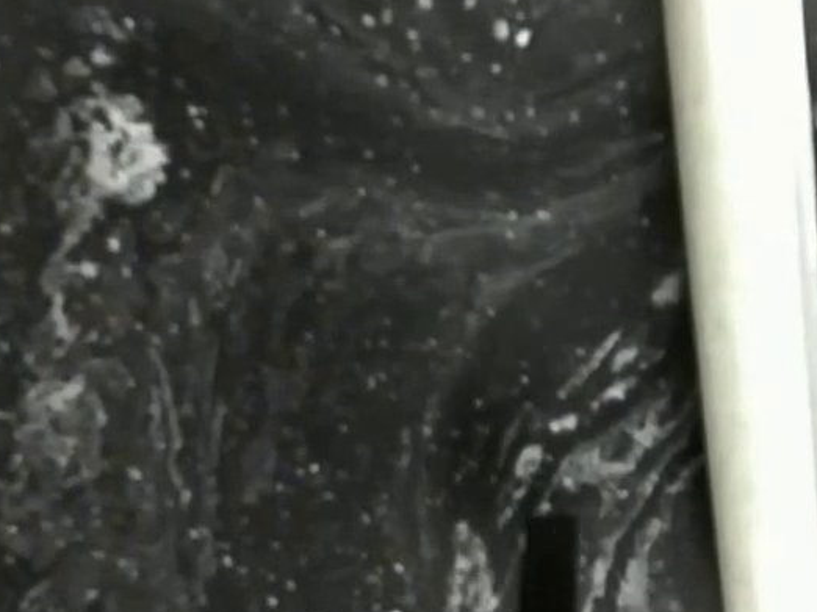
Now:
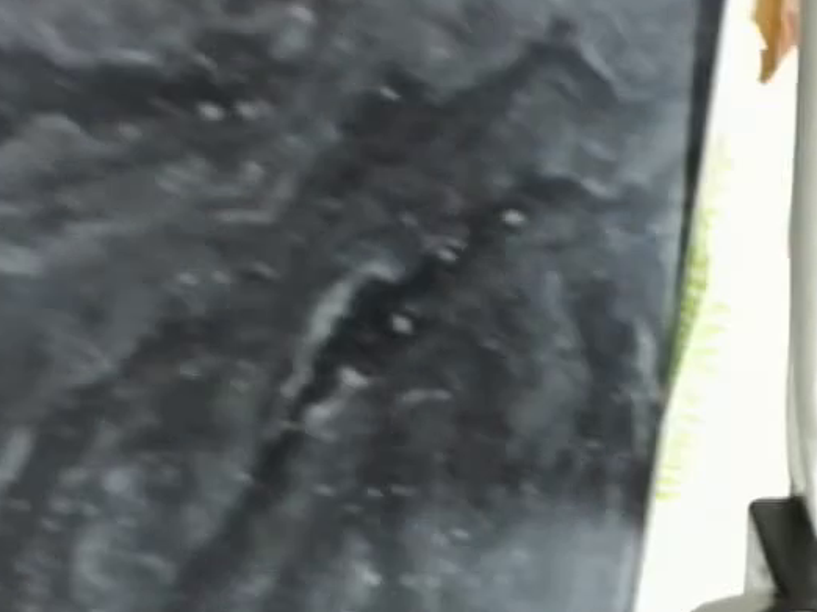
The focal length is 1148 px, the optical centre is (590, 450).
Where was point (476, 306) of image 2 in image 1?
out of view
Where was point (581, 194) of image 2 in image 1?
out of view
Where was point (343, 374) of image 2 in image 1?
out of view
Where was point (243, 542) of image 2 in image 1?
out of view
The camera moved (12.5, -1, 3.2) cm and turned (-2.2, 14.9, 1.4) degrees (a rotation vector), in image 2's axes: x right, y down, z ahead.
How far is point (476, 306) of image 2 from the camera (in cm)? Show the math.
Same point in image 1: out of view, so can't triangulate
Depth ≈ 16.1 cm
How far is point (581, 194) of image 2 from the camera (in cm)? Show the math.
Same point in image 1: out of view, so can't triangulate
Depth ≈ 16.1 cm
